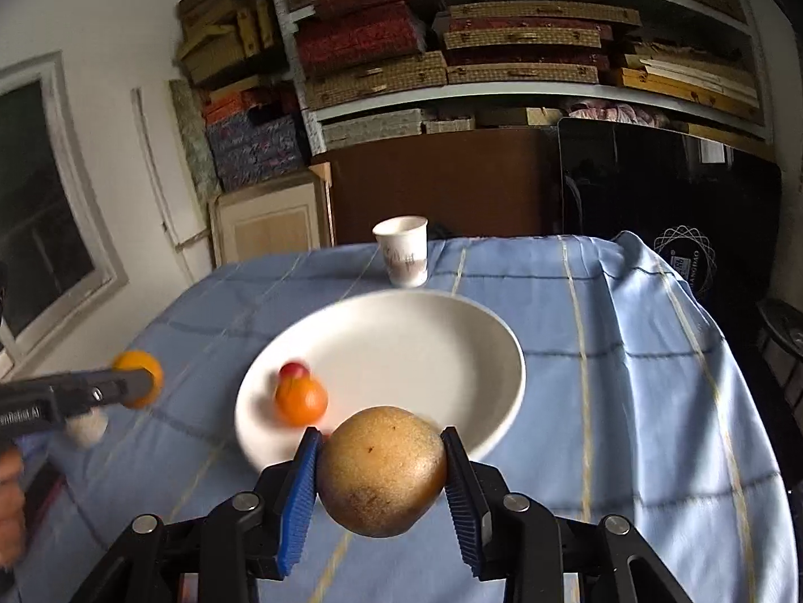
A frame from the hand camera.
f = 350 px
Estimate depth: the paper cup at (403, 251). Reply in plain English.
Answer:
Close to 44.6 cm.
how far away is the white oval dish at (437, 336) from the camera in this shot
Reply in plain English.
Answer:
Around 35.9 cm.
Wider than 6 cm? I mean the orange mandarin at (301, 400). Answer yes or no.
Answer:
no
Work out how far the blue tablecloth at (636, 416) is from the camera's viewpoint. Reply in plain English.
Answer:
About 21.9 cm from the camera.
